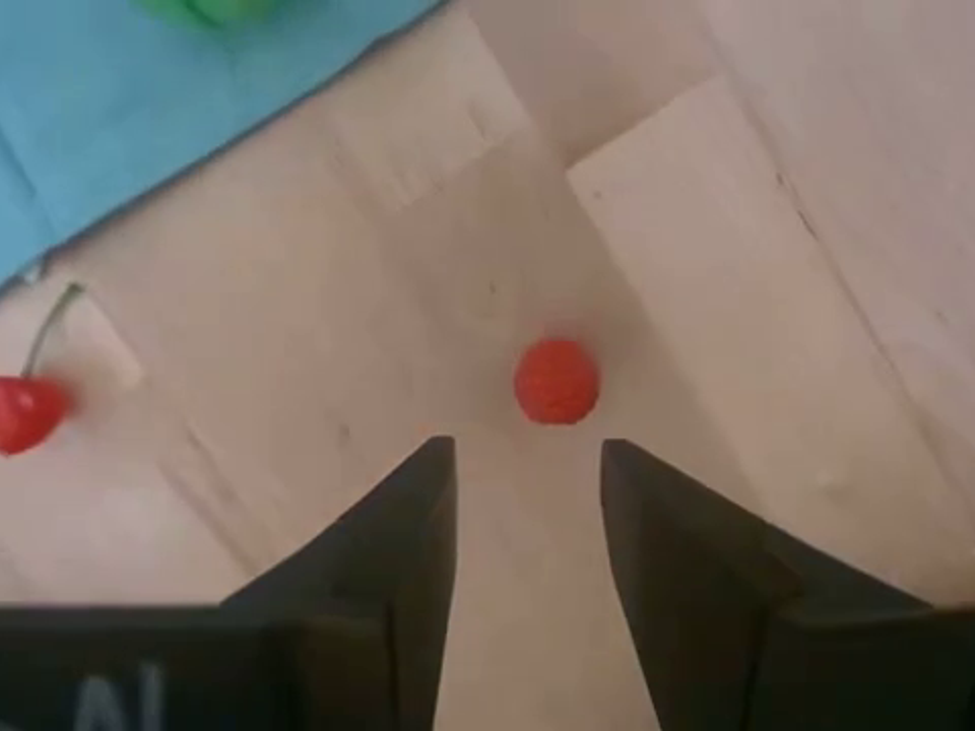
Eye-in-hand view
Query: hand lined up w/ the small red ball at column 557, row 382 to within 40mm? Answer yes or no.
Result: Yes.
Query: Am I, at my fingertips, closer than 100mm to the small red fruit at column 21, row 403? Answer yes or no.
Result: No.
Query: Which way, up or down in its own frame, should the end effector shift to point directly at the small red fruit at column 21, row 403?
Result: Down.
